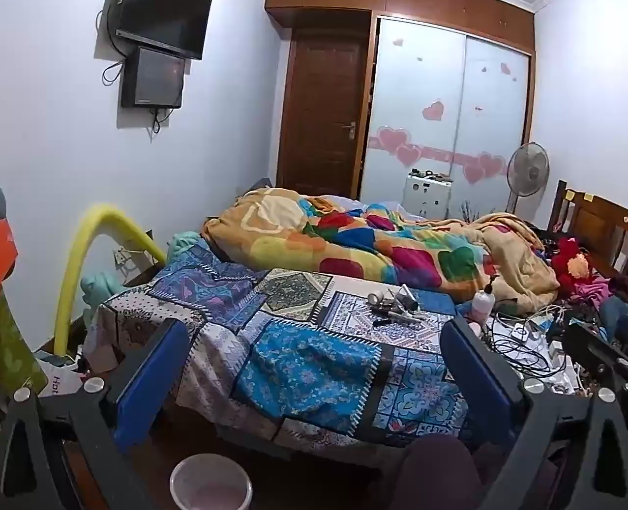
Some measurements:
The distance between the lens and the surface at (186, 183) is 1.80m.
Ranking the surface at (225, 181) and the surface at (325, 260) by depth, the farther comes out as the surface at (225, 181).
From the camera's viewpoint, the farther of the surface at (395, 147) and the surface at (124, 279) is the surface at (395, 147).
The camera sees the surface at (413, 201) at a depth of 2.20m.
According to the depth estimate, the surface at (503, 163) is 2.26m from the camera.
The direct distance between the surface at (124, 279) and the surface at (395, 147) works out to 2.26m.
